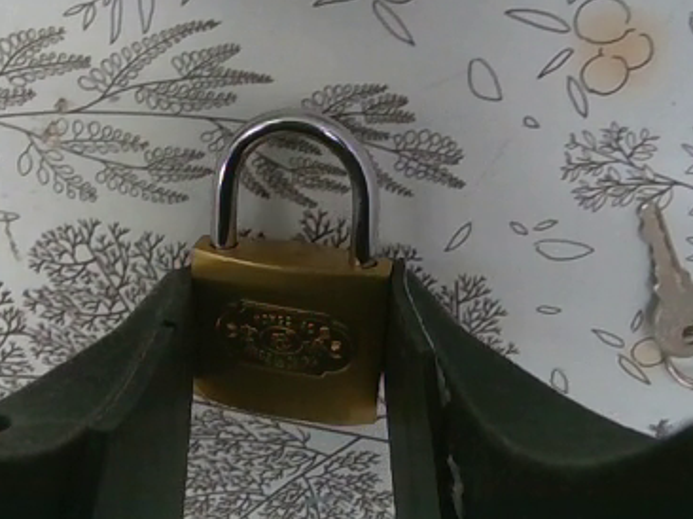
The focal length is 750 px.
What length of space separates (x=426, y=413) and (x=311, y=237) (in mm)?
66

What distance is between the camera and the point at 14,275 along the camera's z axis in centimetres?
15.3

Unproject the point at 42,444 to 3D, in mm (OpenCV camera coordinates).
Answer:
(-27, 16, 66)

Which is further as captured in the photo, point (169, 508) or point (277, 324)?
point (277, 324)

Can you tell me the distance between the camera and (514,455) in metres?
0.06

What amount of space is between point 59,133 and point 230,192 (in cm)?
3.6

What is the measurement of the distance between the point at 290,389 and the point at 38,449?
84 millimetres

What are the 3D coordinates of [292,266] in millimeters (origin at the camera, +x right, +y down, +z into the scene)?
(-10, 1, 134)

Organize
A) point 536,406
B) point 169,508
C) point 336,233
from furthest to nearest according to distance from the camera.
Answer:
point 336,233
point 169,508
point 536,406

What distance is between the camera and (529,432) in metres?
0.07

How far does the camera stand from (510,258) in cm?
15.2

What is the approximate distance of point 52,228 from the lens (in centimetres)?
14.8

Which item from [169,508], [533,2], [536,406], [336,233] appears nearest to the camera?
[536,406]

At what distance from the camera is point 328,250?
0.14 m

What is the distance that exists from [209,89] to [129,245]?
3.7 cm

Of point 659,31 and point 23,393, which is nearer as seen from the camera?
point 23,393

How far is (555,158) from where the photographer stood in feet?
0.47

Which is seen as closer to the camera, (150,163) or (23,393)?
(23,393)

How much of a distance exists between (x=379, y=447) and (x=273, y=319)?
0.05m

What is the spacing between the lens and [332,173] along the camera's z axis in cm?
14.3

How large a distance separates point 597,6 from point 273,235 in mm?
73

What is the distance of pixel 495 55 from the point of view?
5.21 inches

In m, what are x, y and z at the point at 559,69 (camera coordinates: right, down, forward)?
(0.038, -0.034, 0.134)
